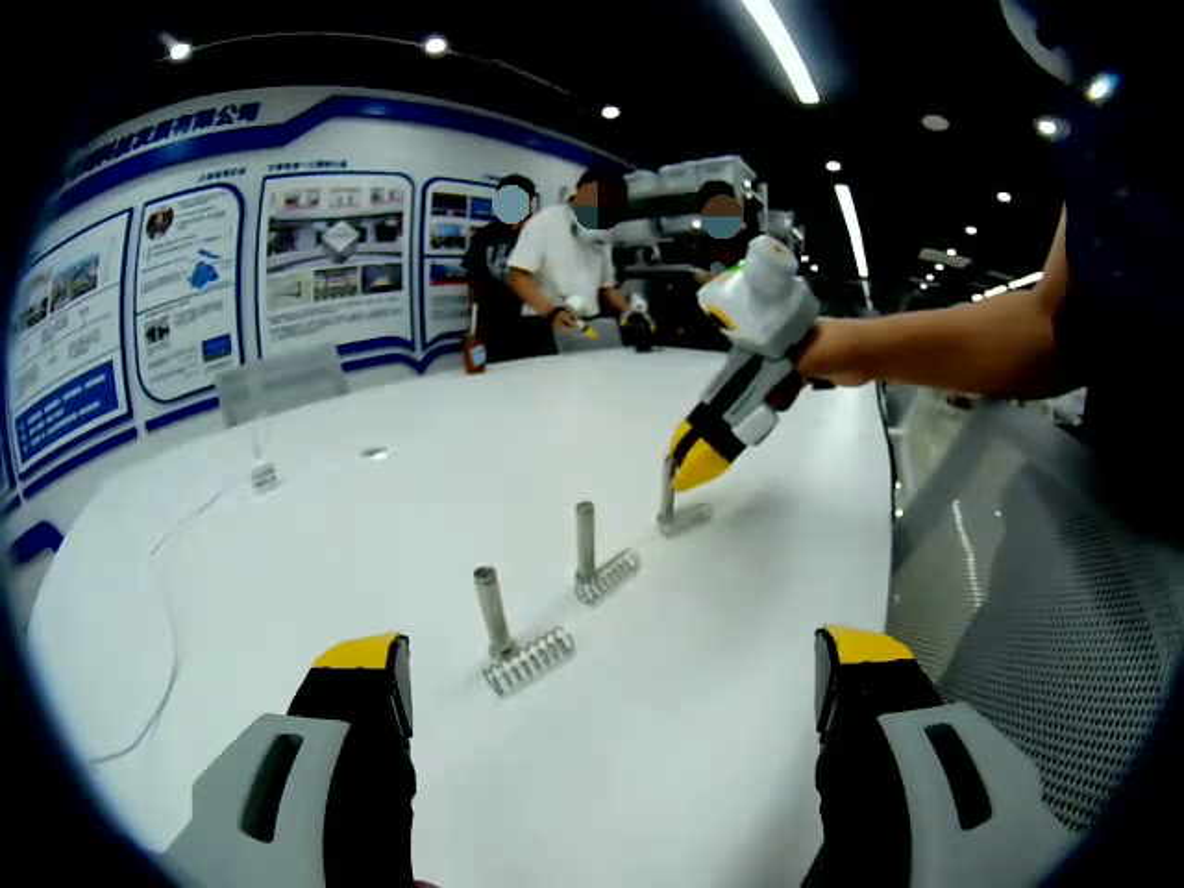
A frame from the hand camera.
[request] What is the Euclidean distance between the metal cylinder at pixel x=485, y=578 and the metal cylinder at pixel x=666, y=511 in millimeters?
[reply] 188
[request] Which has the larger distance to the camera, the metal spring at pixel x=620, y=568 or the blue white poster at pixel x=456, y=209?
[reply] blue white poster
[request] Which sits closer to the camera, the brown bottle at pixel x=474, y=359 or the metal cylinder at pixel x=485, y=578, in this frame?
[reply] metal cylinder
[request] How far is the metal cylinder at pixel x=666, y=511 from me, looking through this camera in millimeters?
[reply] 326
